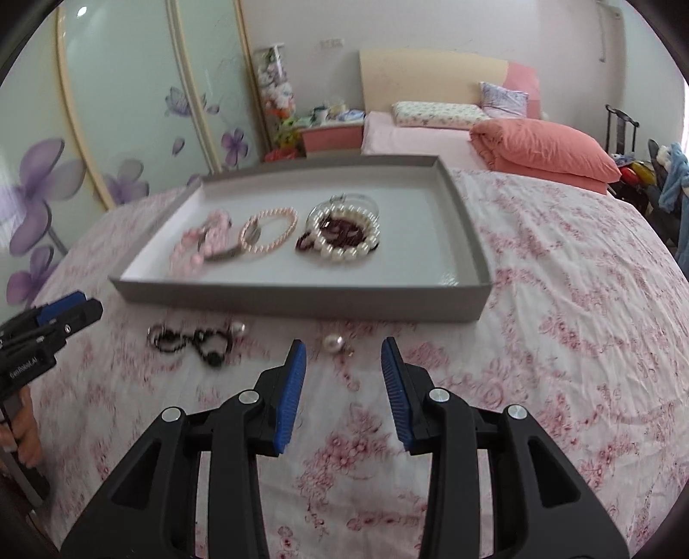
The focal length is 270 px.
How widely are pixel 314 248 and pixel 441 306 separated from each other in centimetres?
12.0

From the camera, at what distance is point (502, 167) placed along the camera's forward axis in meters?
0.90

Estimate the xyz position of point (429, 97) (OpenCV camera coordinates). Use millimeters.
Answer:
(655, -1395, 1619)

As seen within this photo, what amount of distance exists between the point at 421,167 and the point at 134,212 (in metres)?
0.51

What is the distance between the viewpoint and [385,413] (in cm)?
12.5

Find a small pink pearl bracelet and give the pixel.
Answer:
(269,230)

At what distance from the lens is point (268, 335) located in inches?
6.63

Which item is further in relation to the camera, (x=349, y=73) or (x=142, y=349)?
(x=349, y=73)

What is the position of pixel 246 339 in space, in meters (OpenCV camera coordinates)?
(-0.066, 0.041, 0.167)

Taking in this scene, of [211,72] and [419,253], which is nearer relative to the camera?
[419,253]

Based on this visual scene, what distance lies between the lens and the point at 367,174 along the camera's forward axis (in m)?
0.30

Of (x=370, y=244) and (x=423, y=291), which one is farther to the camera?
(x=370, y=244)

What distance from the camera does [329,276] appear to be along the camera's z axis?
0.654ft

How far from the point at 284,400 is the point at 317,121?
6.696ft

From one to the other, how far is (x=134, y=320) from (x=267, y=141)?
2.30 meters

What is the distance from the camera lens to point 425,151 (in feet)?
3.76

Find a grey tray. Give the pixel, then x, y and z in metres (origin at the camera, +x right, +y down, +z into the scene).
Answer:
[302,299], at (-0.025, 0.012, 0.156)

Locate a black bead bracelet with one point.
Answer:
[194,340]

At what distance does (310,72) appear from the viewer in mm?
1631

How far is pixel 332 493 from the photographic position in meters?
0.10
